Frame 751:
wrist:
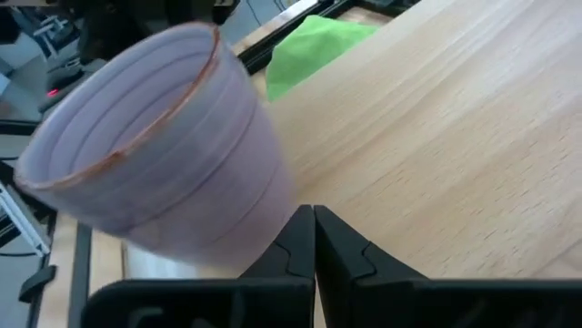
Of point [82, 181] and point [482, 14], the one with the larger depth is point [482, 14].
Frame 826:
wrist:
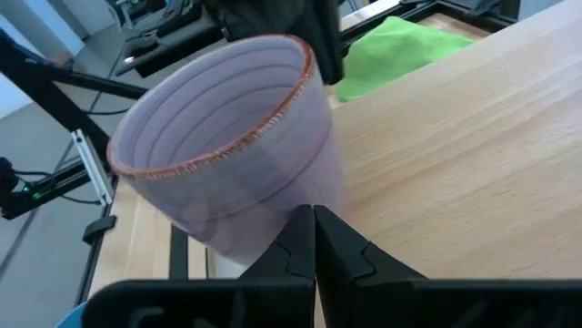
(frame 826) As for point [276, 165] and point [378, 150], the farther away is point [378, 150].
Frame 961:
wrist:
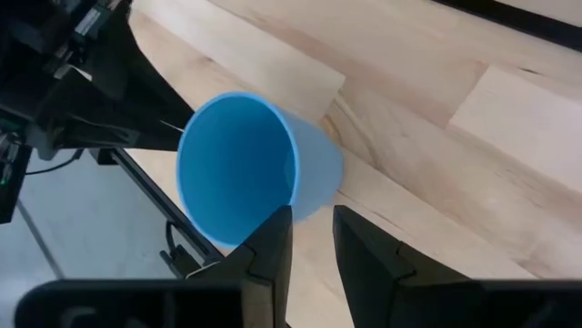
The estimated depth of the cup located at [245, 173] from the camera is 0.197 m.
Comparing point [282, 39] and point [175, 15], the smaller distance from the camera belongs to point [282, 39].
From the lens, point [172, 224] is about 0.304 m away.
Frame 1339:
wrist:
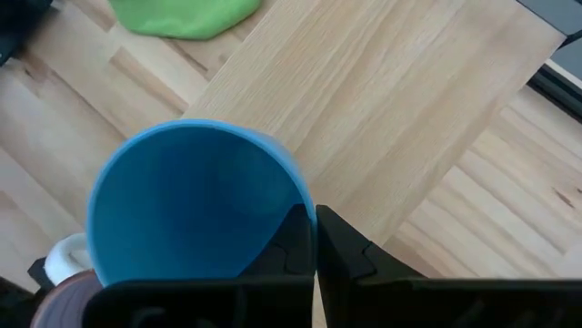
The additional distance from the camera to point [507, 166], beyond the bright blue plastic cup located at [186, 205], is 0.212 m.
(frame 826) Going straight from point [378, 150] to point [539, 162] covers 0.088 m.
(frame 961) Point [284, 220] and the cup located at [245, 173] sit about 0.111 m from each other.
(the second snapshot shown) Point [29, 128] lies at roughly 3.219 m from the camera.
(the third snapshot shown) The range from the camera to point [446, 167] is 0.187 m.
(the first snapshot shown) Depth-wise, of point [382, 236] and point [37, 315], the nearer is point [382, 236].
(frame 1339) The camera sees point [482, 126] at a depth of 0.230 m.
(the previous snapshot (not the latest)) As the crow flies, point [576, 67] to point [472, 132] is 0.058 m.
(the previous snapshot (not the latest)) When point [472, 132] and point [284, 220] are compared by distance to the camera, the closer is point [284, 220].
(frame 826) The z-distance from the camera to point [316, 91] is 0.110 m.
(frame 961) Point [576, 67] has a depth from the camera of 0.158 m.
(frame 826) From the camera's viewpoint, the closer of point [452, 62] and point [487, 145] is point [487, 145].
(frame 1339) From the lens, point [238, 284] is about 0.035 m away.
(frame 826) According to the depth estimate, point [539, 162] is 0.161 m from the camera.
